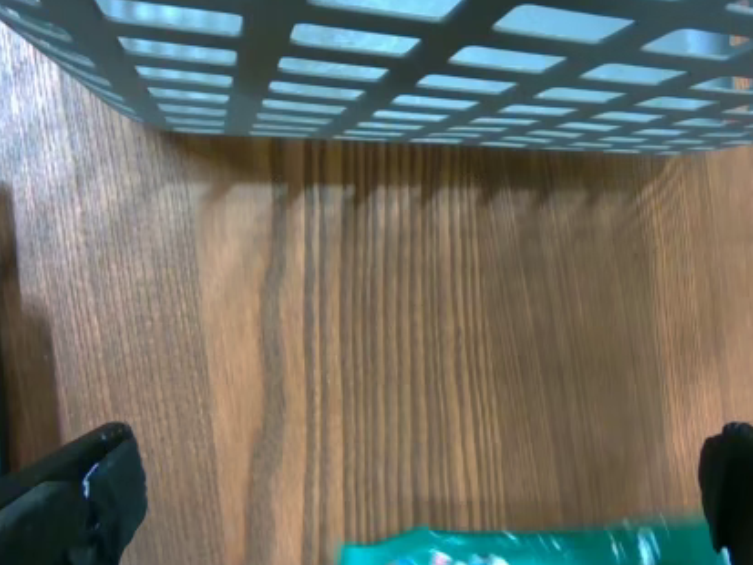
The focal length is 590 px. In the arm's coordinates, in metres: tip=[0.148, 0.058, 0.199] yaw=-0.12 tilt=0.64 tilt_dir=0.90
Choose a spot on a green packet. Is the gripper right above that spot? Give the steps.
Green packet: pixel (660, 545)
Where the gripper would land: (270, 345)
Error right in the picture ≈ 0.233 m
Error up in the picture ≈ -0.125 m
Picture right, in the arm's axes = (cos(yaw), sin(yaw)) = (cos(-0.12), sin(-0.12)) = (0.993, -0.120)
Picture up, in the arm's axes = (-sin(yaw), cos(yaw)) = (0.120, 0.993)
Move = error right × picture right + error up × picture up = 0.233 × (0.993, -0.120) + (-0.125) × (0.120, 0.993) = (0.216, -0.152) m
Target = tip + move = (0.148, 0.058) + (0.216, -0.152) = (0.364, -0.094) m
Length of the move = √(0.216² + (-0.152)²) = 0.264 m
Lined up (within 0.02 m)? 0.264 ≥ 0.02, so no
